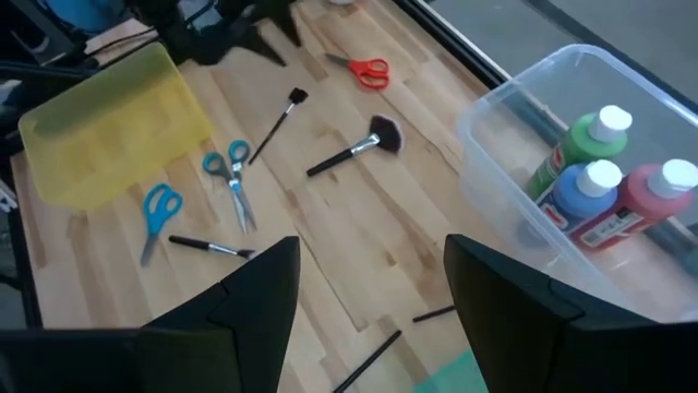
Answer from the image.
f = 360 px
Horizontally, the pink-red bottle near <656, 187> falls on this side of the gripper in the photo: right
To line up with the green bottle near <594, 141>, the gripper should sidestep right.
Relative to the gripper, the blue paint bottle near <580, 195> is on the right.
